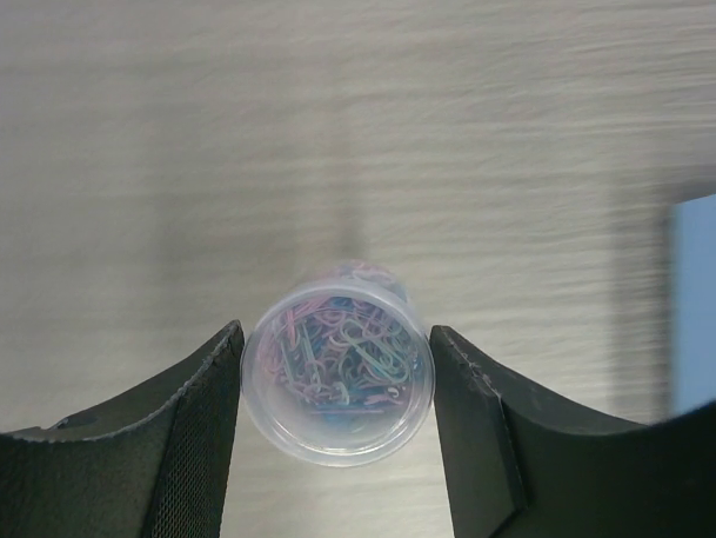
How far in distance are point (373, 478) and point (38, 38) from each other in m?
0.336

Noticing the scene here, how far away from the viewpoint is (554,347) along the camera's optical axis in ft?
0.942

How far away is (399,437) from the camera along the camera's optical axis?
0.473 feet

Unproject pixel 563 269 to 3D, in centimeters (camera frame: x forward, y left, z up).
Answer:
(28.8, -12.8, 0.0)

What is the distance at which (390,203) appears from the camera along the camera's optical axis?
0.931 feet

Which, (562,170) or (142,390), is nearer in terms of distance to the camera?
(142,390)

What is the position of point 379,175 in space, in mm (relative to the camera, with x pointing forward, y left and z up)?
(284, -13, 57)

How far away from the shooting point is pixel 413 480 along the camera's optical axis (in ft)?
0.926

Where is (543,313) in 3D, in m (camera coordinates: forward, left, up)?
(0.287, -0.115, -0.028)

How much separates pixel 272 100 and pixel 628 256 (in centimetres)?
24.2

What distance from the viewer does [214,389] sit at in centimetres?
10.9

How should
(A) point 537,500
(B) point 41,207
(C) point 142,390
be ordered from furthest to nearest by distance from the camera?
(B) point 41,207 > (C) point 142,390 > (A) point 537,500

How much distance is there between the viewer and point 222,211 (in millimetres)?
280

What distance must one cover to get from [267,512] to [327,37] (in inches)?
11.56

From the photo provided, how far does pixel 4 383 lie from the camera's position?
0.895ft

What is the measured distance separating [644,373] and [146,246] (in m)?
0.319

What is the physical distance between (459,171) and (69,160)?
23.7cm

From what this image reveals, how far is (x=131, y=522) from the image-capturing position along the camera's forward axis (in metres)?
0.066

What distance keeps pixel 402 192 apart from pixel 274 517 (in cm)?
21.4

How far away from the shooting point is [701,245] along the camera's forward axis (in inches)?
10.38

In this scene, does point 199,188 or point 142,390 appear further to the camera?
point 199,188

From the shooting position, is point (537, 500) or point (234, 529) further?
point (234, 529)

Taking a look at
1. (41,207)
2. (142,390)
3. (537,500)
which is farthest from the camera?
(41,207)
